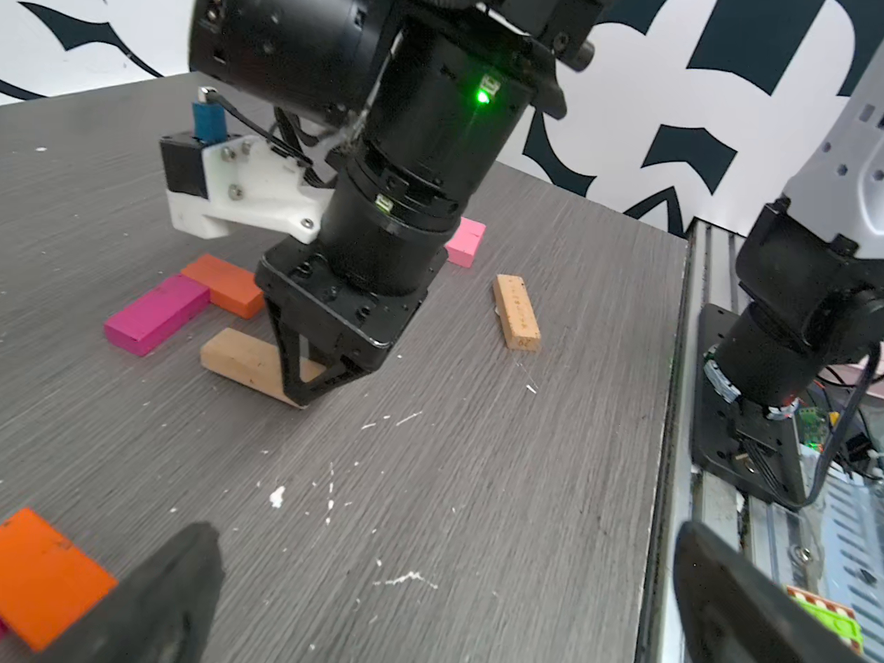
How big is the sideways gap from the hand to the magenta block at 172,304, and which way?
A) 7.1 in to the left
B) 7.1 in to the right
A
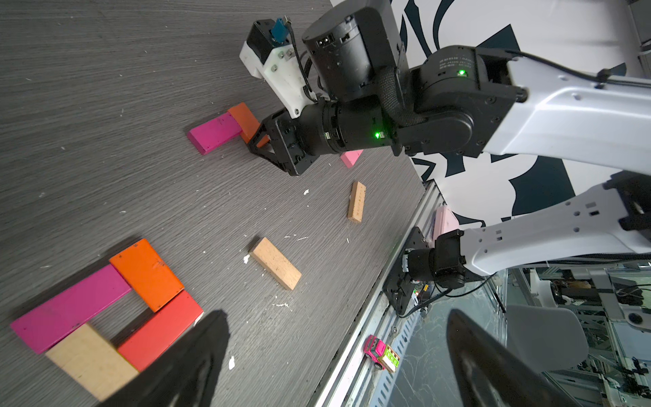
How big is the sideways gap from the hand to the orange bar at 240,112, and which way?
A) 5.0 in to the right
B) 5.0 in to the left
B
